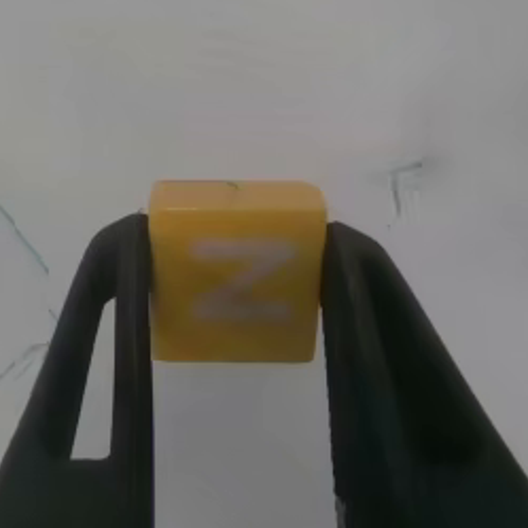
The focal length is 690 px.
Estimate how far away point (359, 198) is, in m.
0.215
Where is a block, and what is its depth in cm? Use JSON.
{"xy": [238, 232], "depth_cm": 11.8}
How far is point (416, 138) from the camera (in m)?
0.210
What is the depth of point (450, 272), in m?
0.226
